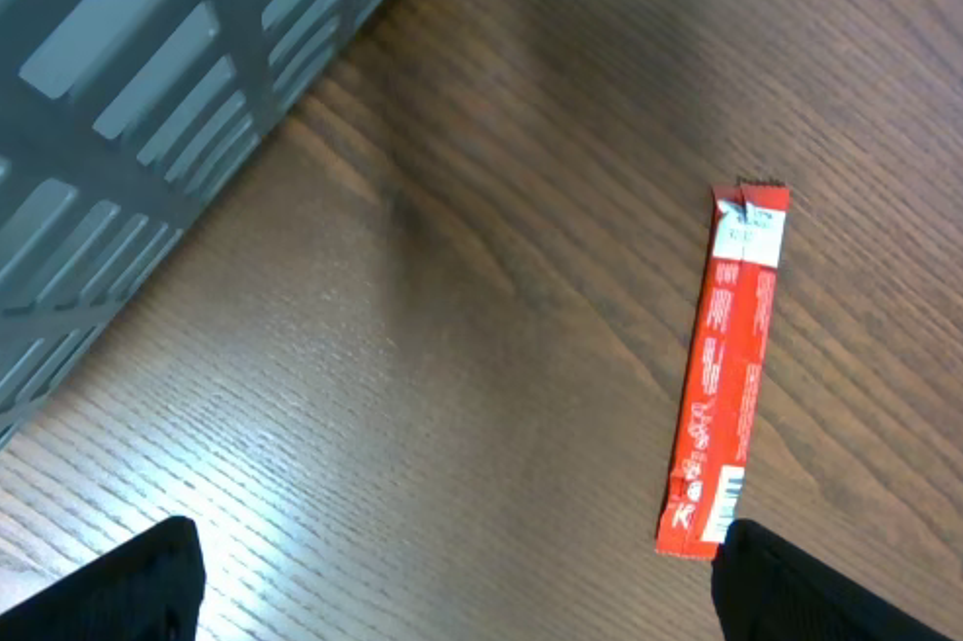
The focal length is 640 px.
> To widen the gripper's gap from the thin red packet @ (751, 206), is a move to the left or to the right needed?
left
> On the screen, to get to the white barcode strip @ (733, 473), which vertical direction does the thin red packet @ (751, 206) need to take?
down
> Tell me: left or right, which way does the white barcode strip @ (733, 473) have to move in this photo to be in line with the gripper?
left
